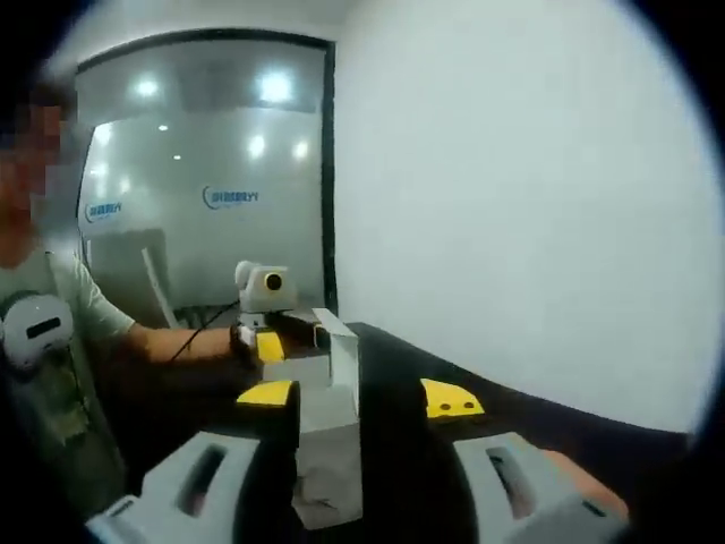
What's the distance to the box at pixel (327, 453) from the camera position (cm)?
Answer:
12.7
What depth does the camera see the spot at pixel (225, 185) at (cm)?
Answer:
82.0
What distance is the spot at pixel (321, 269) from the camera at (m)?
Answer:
1.073
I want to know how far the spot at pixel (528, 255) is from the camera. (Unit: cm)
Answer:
36.5
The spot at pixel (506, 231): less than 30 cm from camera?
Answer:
No.
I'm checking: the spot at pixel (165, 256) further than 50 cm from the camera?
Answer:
Yes.
